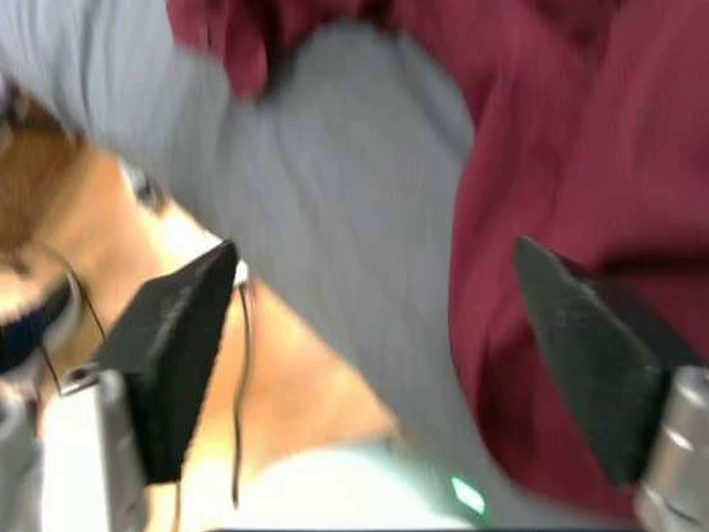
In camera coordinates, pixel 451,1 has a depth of 0.264 meters.
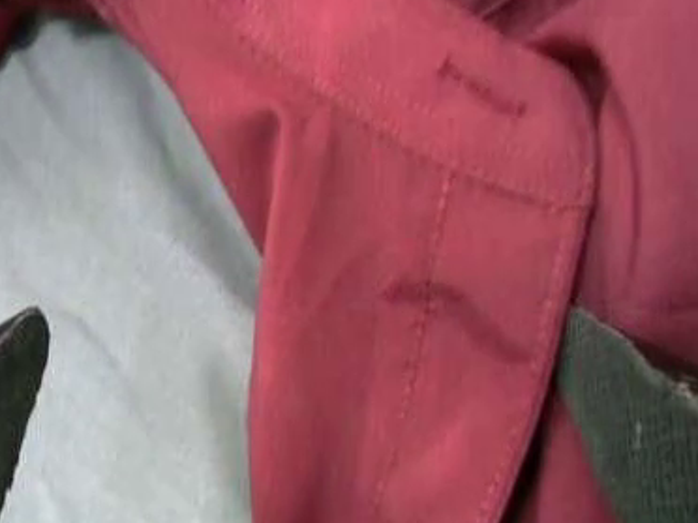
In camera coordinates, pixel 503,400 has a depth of 0.132 meters.
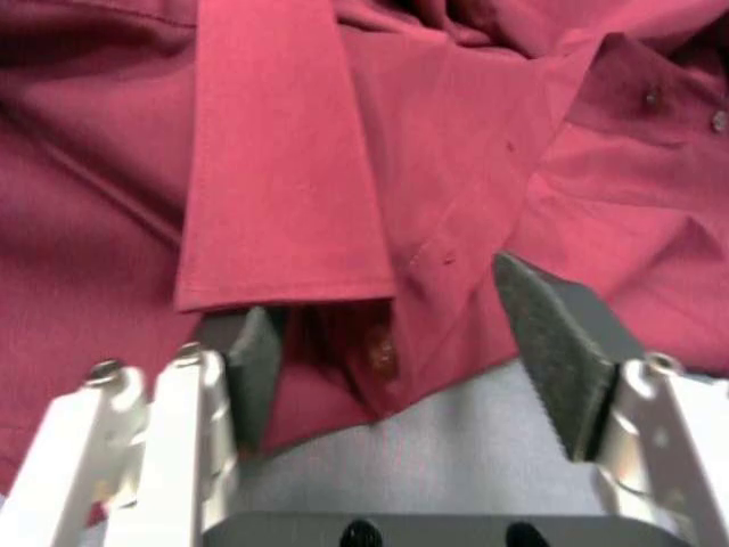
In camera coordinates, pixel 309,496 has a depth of 0.129 meters.
